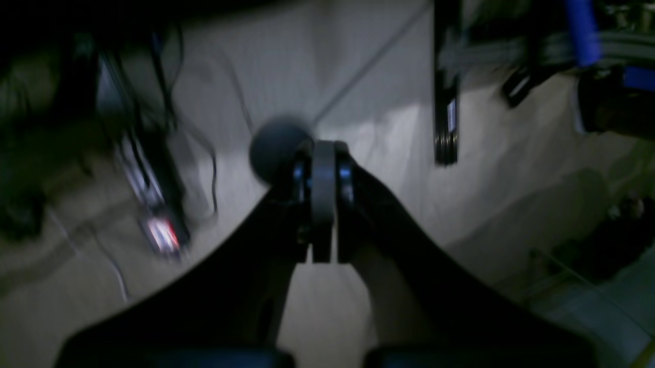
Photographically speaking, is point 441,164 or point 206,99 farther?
point 441,164

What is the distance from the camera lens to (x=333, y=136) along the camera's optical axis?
0.783 metres

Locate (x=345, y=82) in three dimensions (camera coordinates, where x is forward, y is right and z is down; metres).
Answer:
(0.756, 0.047, -0.277)

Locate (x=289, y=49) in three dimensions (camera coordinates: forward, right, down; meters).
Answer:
(0.687, -0.095, -0.331)

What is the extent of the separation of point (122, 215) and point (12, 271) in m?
0.282

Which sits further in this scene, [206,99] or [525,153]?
[525,153]

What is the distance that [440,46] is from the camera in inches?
30.11

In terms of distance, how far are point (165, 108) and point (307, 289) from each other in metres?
0.747

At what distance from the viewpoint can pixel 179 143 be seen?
69.8cm

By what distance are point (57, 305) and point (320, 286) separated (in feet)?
2.512

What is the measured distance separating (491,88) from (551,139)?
0.399m

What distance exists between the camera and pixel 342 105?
76.2 cm

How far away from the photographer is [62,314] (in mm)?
755

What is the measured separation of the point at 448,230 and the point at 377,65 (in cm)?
64.8

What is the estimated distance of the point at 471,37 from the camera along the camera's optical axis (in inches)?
27.84

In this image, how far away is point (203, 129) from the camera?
69.5 centimetres

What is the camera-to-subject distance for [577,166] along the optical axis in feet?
3.825

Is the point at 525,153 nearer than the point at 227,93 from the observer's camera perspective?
No

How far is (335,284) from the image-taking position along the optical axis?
1070 mm

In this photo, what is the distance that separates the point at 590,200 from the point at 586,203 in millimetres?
26

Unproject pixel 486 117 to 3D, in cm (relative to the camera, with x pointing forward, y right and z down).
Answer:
(91.8, 52.0, -22.1)
